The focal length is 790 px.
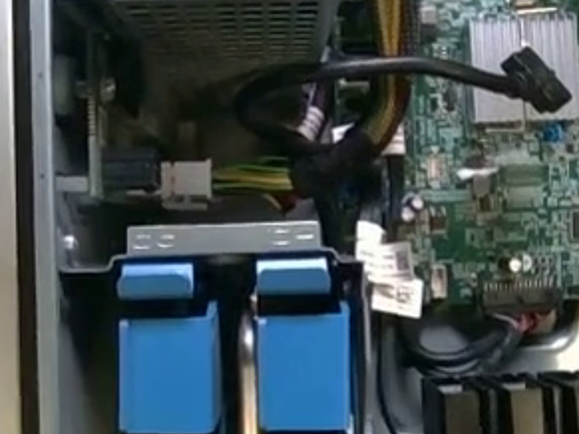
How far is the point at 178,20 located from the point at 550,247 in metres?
0.199

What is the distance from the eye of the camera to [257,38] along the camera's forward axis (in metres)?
0.212

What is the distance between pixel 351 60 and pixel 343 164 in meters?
0.033

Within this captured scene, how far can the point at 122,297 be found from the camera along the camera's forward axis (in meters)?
0.177

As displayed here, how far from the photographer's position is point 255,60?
0.238m

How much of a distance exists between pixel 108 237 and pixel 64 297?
1.60 inches

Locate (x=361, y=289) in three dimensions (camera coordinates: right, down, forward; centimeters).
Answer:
(1.7, 1.7, 18.4)

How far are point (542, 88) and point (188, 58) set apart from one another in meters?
0.118

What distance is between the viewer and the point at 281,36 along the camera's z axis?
0.210 m

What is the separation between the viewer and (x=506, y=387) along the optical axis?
25.0 cm

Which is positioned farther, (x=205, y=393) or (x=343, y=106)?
(x=343, y=106)

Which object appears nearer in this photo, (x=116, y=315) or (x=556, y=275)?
(x=116, y=315)

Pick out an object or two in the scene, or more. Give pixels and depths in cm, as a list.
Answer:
- disk [303,373]: 18.2 cm

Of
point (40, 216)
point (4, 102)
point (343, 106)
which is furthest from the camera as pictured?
point (4, 102)

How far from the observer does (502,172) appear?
12.77 inches

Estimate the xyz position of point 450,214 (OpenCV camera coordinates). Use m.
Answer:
(0.066, -0.001, 0.323)

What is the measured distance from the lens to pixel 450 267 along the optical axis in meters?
0.323

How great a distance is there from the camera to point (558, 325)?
338 millimetres
